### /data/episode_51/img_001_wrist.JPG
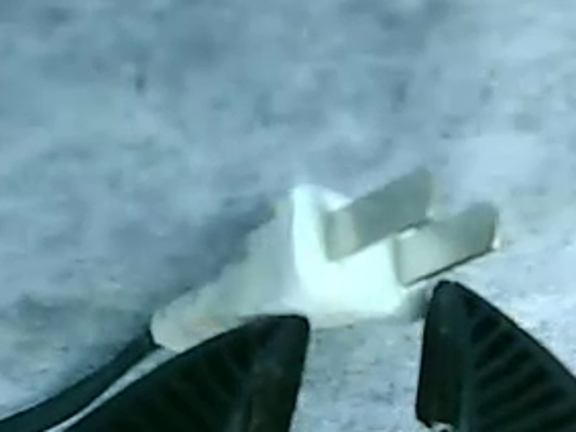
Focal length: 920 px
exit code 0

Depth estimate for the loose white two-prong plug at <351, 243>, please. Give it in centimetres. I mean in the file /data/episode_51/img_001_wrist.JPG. 11.9 cm.
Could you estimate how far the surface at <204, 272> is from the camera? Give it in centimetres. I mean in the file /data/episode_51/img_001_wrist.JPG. 12.7 cm.
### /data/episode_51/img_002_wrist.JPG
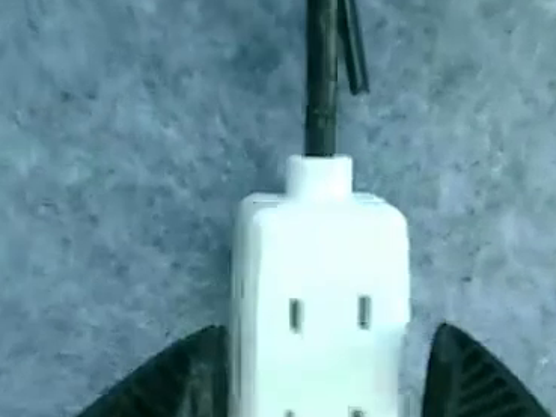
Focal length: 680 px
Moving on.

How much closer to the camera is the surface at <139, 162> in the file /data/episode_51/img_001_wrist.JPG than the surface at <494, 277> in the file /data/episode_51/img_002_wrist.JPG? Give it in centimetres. 3.5 cm.
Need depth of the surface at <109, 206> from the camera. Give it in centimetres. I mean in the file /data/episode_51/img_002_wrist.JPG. 13.2 cm.
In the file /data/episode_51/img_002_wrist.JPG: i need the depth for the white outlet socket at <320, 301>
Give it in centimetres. 10.9 cm.
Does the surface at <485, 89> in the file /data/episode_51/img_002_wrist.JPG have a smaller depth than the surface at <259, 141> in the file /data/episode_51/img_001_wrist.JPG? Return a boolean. False
